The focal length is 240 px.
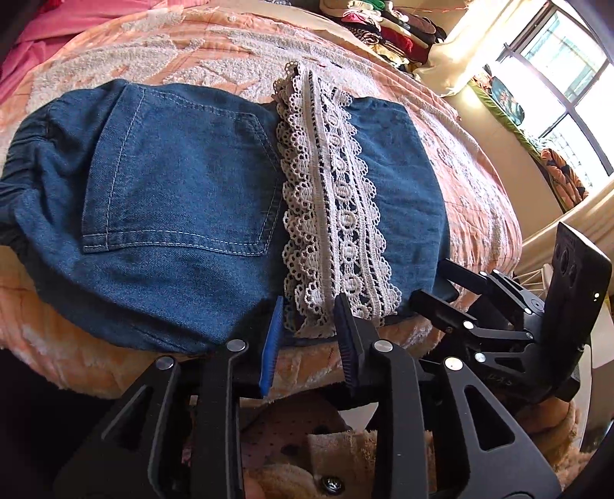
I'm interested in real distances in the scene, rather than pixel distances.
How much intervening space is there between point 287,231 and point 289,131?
0.07 meters

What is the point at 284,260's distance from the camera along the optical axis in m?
0.13

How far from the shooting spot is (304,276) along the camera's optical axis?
12.2cm

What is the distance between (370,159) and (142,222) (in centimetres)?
16.6

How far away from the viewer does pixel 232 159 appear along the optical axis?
130mm

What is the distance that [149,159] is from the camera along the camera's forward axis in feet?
0.29

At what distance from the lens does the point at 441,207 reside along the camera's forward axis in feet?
0.65

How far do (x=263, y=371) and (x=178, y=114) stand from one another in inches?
5.56

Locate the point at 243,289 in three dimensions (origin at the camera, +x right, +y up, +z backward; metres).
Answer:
(-0.030, -0.021, -0.109)

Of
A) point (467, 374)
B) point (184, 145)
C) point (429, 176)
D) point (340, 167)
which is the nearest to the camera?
point (467, 374)

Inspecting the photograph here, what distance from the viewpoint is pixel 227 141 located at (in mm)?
131

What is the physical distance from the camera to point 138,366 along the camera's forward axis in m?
0.09

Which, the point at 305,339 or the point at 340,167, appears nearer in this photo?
the point at 305,339

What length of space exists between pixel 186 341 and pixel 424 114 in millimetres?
505

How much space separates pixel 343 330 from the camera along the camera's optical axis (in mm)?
96

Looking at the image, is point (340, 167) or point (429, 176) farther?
point (429, 176)

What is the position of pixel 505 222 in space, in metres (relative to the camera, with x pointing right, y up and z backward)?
(0.416, 0.048, -0.364)
